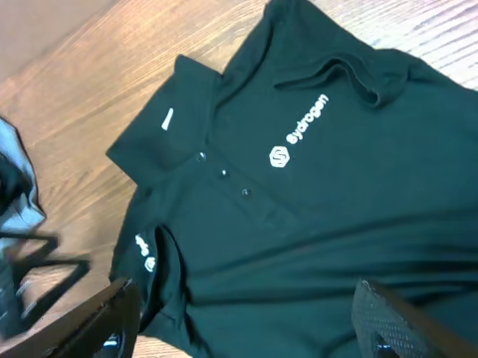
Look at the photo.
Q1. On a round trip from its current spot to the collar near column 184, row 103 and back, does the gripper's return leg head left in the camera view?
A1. No

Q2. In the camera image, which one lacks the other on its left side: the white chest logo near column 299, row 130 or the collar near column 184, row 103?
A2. The collar

